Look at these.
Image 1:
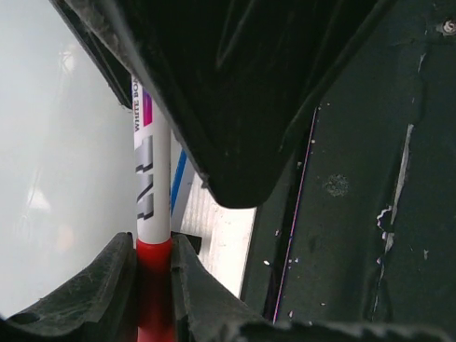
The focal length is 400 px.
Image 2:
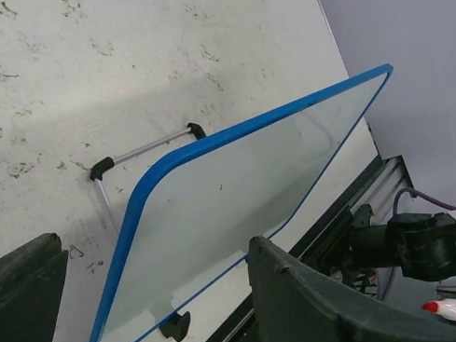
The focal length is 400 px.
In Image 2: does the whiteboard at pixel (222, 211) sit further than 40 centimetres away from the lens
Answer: No
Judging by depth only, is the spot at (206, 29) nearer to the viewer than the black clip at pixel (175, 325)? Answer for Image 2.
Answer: No
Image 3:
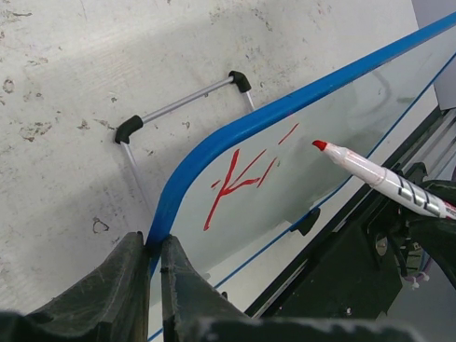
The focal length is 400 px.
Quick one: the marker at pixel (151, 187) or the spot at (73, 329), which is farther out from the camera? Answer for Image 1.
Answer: The marker at pixel (151, 187)
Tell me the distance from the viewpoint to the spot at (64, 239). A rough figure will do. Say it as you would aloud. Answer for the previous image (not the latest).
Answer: Thirty-one centimetres
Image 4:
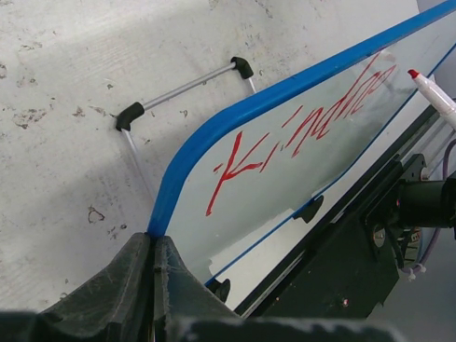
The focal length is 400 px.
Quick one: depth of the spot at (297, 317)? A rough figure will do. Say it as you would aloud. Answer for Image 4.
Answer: Forty-three centimetres
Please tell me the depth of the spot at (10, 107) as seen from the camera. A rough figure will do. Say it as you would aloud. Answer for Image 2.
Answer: Thirty centimetres
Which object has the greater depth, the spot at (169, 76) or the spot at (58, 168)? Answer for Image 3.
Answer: The spot at (169, 76)
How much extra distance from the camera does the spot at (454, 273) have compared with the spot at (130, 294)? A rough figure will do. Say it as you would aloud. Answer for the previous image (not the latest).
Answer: Twelve centimetres
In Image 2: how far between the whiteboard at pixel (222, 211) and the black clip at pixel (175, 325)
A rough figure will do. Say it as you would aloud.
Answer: Fourteen centimetres
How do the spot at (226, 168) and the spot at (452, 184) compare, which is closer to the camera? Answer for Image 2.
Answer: The spot at (226, 168)
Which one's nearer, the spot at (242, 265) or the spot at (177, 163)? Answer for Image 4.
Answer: The spot at (177, 163)
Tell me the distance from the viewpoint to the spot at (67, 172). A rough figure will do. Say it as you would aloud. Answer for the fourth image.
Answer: Twenty-six centimetres
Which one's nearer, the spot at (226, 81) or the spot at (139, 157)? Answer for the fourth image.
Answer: The spot at (139, 157)
